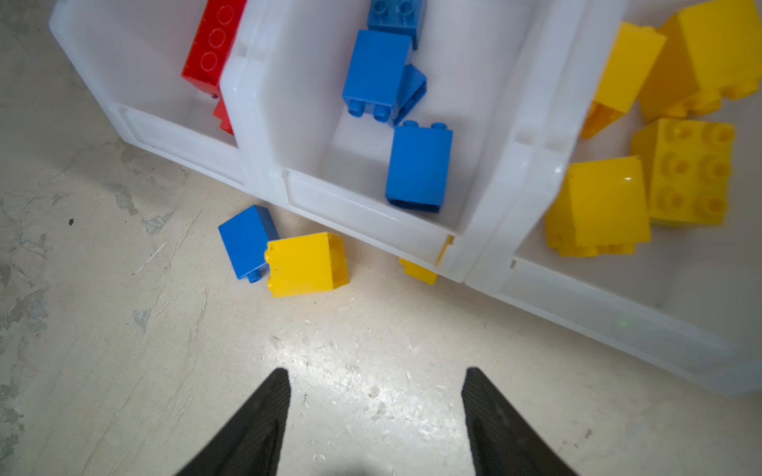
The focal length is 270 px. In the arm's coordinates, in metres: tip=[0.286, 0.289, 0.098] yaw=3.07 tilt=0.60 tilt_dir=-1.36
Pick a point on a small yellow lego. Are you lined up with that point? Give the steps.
Small yellow lego: at (305, 260)
Spot straight below the gripper: (398, 330)
Error right in the picture ≈ -0.049 m
Error up in the picture ≈ 0.043 m
Picture right, in the arm's axes = (cos(yaw), sin(yaw)) = (cos(3.07), sin(3.07)) = (-0.997, 0.072)
Picture up, in the arm's axes = (-sin(yaw), cos(yaw)) = (-0.072, -0.997)
Move = error right × picture right + error up × picture up = -0.049 × (-0.997, 0.072) + 0.043 × (-0.072, -0.997) = (0.046, -0.046) m
Goal = tip + move = (0.286, 0.289) + (0.046, -0.046) = (0.332, 0.243) m
Distance to move = √(0.046² + (-0.046)²) = 0.065 m
Lined up (within 0.02 m)? 0.065 ≥ 0.02, so no
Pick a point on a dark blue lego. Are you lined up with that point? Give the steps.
Dark blue lego: at (419, 164)
Spot straight below the gripper: (398, 330)
Error right in the picture ≈ 0.018 m
Error up in the picture ≈ 0.089 m
Picture right, in the arm's axes = (cos(yaw), sin(yaw)) = (cos(3.07), sin(3.07)) = (-0.997, 0.072)
Picture up, in the arm's axes = (-sin(yaw), cos(yaw)) = (-0.072, -0.997)
Move = error right × picture right + error up × picture up = 0.018 × (-0.997, 0.072) + 0.089 × (-0.072, -0.997) = (-0.024, -0.087) m
Goal = tip + move = (0.286, 0.289) + (-0.024, -0.087) = (0.262, 0.202) m
Distance to move = √((-0.024)² + (-0.087)²) = 0.090 m
Lined up (within 0.02 m)? 0.090 ≥ 0.02, so no
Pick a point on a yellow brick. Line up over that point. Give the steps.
Yellow brick: at (596, 219)
Spot straight below the gripper: (398, 330)
Error right in the picture ≈ 0.100 m
Error up in the picture ≈ 0.059 m
Picture right, in the arm's axes = (cos(yaw), sin(yaw)) = (cos(3.07), sin(3.07)) = (-0.997, 0.072)
Picture up, in the arm's axes = (-sin(yaw), cos(yaw)) = (-0.072, -0.997)
Move = error right × picture right + error up × picture up = 0.100 × (-0.997, 0.072) + 0.059 × (-0.072, -0.997) = (-0.104, -0.052) m
Goal = tip + move = (0.286, 0.289) + (-0.104, -0.052) = (0.182, 0.237) m
Distance to move = √((-0.104)² + (-0.052)²) = 0.116 m
Lined up before moving (within 0.02 m)? 0.116 ≥ 0.02, so no
